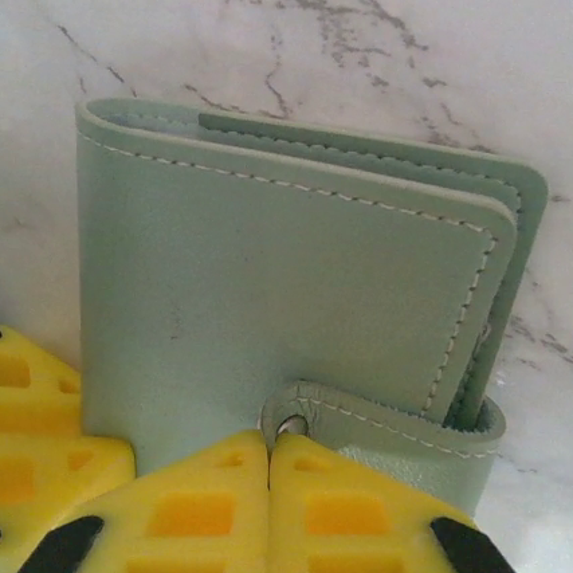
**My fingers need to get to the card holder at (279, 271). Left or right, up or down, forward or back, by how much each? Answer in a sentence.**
To touch the card holder, the robot must shift its gripper 0.1 inches right, 1.3 inches up and 0.4 inches forward.

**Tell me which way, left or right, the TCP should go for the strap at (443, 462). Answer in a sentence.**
Relative to the gripper, the strap at (443, 462) is on the right.

